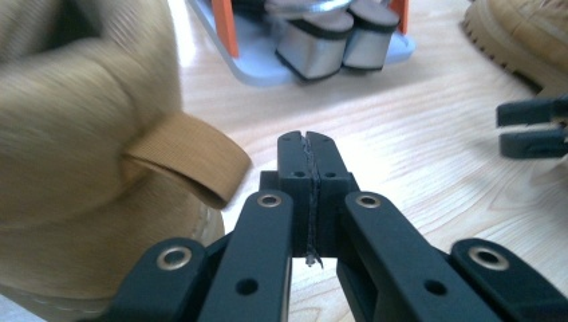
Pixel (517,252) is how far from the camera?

Maybe 227 mm.

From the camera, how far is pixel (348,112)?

I'd estimate 278 mm.

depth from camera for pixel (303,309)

That's 169 mm.

